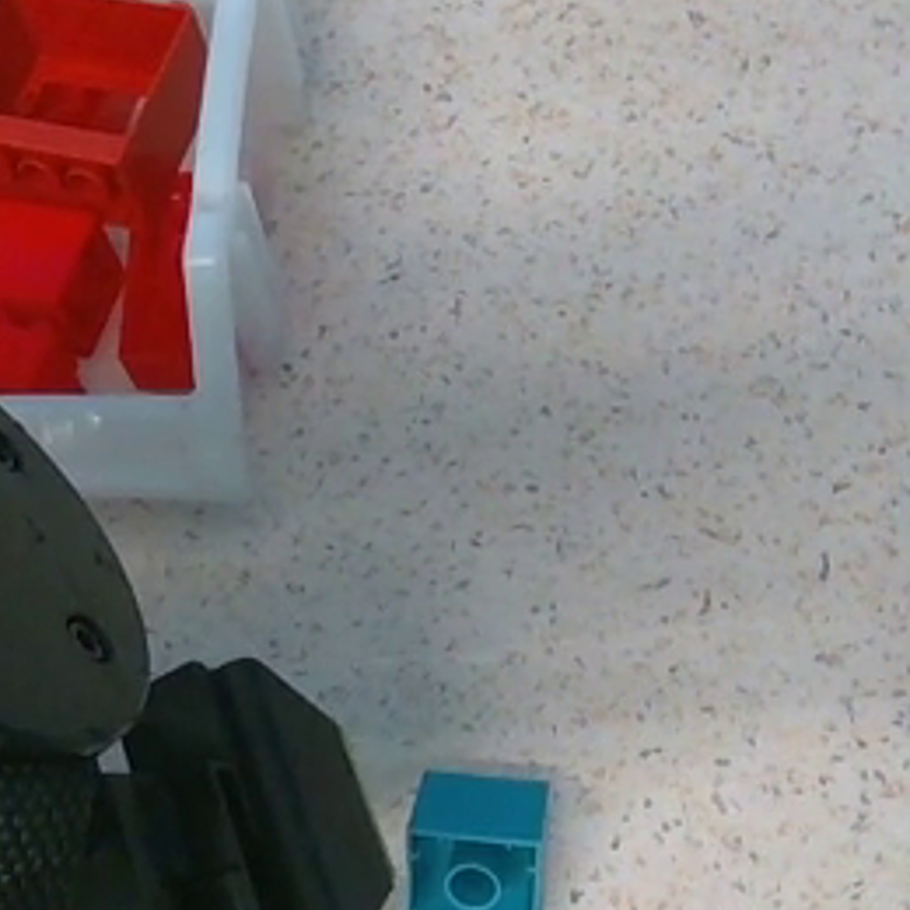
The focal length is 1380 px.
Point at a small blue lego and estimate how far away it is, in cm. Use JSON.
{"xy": [474, 859], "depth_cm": 32.2}
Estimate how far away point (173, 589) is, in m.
0.387
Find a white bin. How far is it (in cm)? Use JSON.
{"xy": [232, 138], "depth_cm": 34.7}
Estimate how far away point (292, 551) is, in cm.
38.6
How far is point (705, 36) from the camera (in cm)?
43.4
